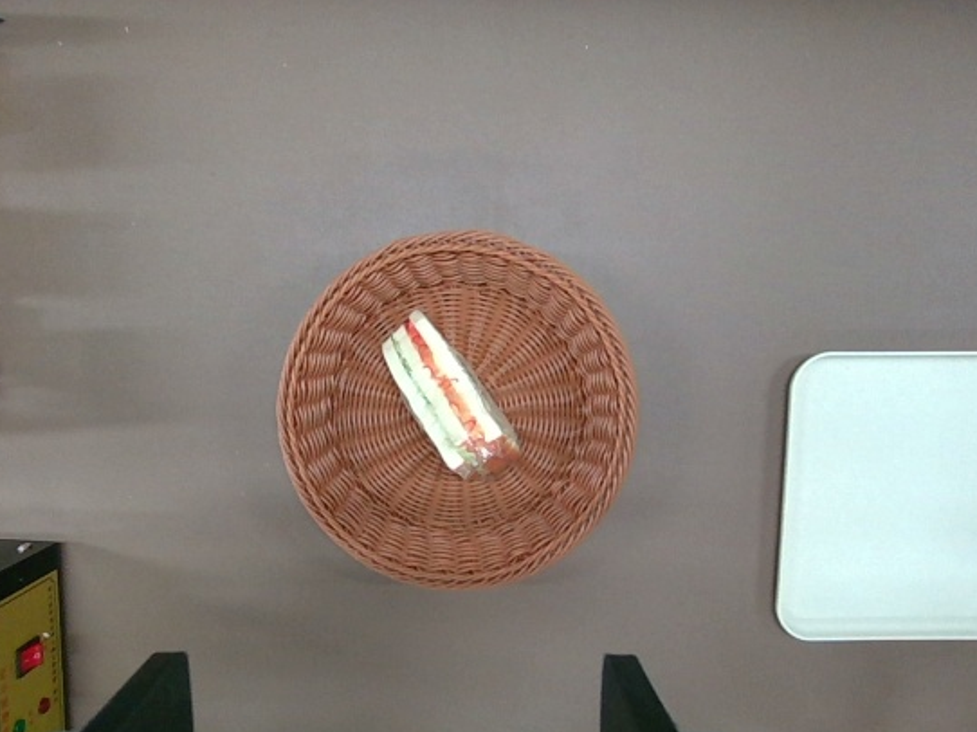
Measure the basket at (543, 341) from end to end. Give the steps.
True size ≈ 29.2 cm
Endpoints: (278, 409), (637, 409)
Size in the image = 637 - 278 = 359 px
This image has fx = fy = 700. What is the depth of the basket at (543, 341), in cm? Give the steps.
Distance = focal length * true size / size in the image = 700 * 29.2 / 359 = 56.9 cm
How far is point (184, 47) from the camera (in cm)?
58.7
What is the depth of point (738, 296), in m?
0.61
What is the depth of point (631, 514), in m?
0.64
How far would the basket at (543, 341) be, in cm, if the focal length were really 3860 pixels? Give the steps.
Distance = focal length * true size / size in the image = 3860 * 29.2 / 359 = 314.0 cm
